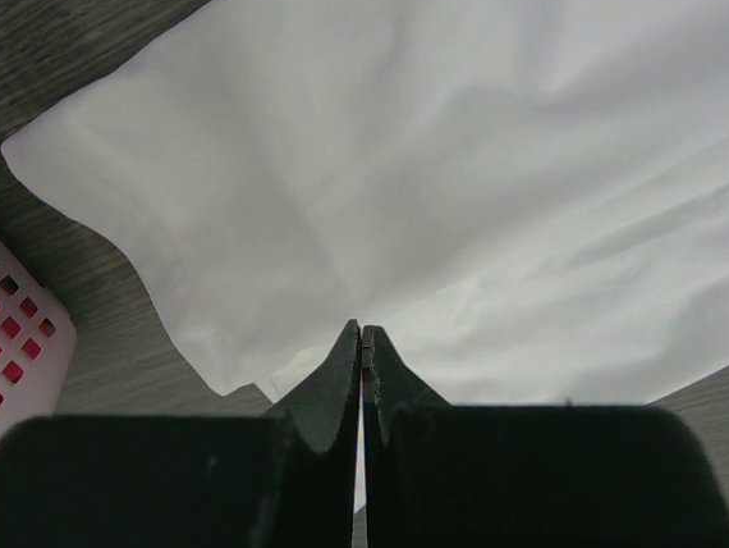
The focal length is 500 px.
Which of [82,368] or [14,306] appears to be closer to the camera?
[14,306]

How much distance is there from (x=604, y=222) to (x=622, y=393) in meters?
0.078

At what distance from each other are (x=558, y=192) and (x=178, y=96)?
131 mm

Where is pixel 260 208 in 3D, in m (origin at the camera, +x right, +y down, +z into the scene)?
(-0.038, -0.024, 0.184)

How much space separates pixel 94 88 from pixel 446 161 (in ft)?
0.390

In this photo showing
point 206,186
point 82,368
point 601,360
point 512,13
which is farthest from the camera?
point 82,368

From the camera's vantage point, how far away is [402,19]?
0.147 m

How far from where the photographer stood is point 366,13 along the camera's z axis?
14.7 centimetres

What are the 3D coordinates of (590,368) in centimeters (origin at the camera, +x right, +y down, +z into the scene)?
(9.3, 3.9, 20.4)

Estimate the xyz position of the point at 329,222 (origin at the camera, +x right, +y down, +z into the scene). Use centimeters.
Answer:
(-1.3, -1.9, 18.4)

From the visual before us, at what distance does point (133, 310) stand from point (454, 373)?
14.0 cm

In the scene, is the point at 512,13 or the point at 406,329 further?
the point at 406,329

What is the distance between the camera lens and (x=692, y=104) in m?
0.151

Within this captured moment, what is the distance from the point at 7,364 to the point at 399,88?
15.9cm

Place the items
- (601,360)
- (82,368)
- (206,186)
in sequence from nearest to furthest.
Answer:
1. (206,186)
2. (601,360)
3. (82,368)

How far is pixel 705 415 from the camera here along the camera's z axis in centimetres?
22.2

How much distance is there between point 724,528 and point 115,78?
0.609 feet

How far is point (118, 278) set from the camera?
207mm

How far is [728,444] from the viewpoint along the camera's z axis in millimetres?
231

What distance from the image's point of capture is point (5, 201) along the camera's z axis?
0.192 m

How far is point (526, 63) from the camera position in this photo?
0.491 ft

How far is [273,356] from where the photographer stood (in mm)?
218

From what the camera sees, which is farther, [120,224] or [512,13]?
[120,224]
